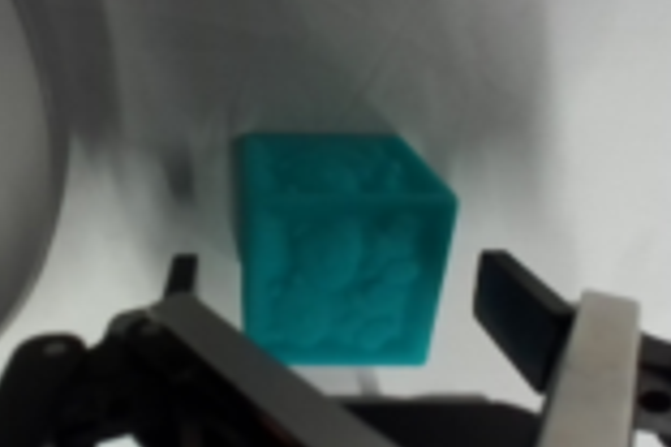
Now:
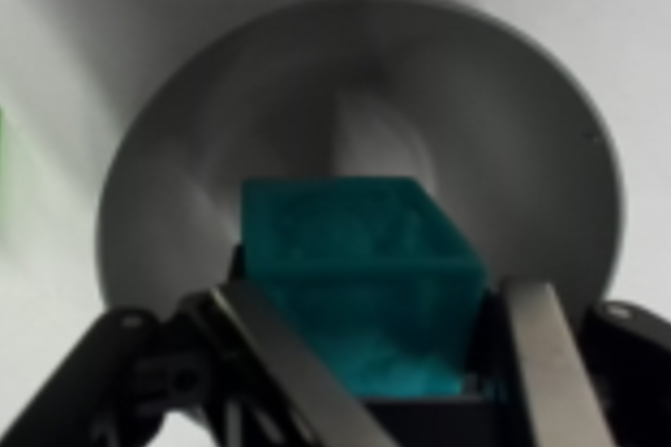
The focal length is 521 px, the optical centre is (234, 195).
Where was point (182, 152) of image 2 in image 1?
out of view
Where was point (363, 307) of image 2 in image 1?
moved
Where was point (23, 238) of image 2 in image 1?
out of view
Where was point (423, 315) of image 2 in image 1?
moved
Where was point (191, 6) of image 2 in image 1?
out of view
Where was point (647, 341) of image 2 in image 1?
on the gripper
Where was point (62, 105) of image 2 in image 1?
out of view
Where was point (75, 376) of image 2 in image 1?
on the gripper
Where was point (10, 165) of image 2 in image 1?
out of view
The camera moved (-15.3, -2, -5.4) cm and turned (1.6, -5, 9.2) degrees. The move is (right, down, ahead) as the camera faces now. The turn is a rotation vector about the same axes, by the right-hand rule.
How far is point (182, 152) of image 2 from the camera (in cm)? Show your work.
In image 1: out of view, so can't triangulate
Depth ≈ 21.2 cm
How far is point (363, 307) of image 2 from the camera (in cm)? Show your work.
In image 1: it moved, so can't triangulate
Depth ≈ 11.8 cm
